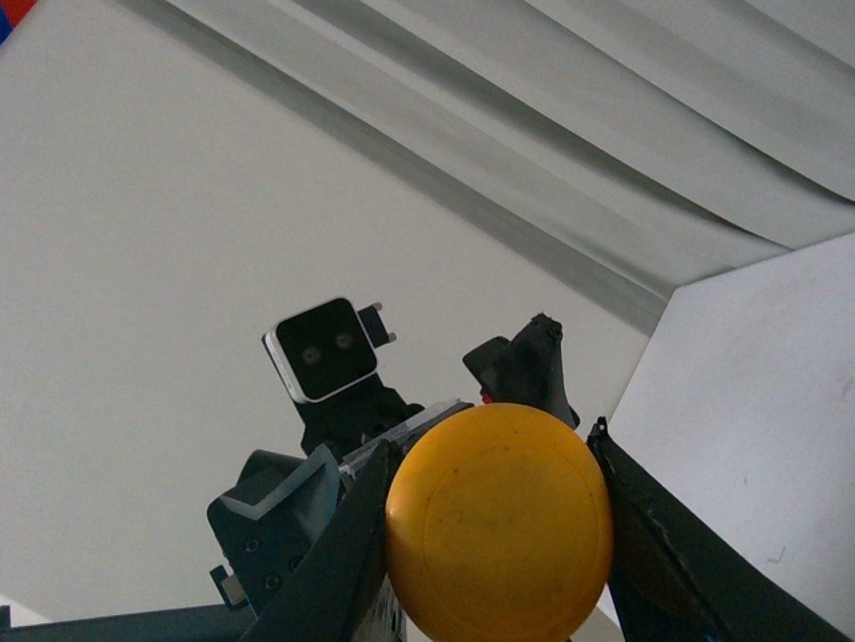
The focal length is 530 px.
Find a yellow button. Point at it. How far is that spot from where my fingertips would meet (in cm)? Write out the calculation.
Where the fingertips would meet: pixel (470, 447), depth ≈ 10.0 cm
Yellow button: pixel (496, 522), depth ≈ 7.7 cm
Forward = object depth - fingertip depth = 7.7 - 10.0 = -2.3 cm
Right of the fingertips ≈ 0.2 cm
Down from the fingertips ≈ 0.6 cm
Straight-line distance = sqrt(forward^2 + right^2 + down^2) = sqrt((-2.3)^2 + 0.2^2 + 0.6^2) = 2.4 cm
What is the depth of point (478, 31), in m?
0.535
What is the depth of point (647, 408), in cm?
77.9
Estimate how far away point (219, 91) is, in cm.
84.2
